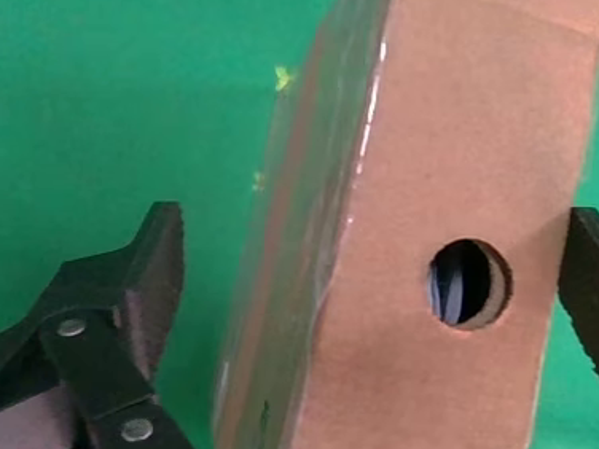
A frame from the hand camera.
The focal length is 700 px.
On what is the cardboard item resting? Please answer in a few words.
On a green surface
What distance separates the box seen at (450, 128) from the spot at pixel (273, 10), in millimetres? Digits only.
262
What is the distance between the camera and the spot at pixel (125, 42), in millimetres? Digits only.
374
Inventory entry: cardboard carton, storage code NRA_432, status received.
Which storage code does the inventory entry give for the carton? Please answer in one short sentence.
The storage code given for the carton is NRA_432.
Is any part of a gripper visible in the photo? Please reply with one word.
Yes
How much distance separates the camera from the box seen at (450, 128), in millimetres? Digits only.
139
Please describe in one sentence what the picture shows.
A brown cardboard box with clear tape along one side and a round hole in its face is seen against a green surface, with dark gripper fingers at the left and right edges.
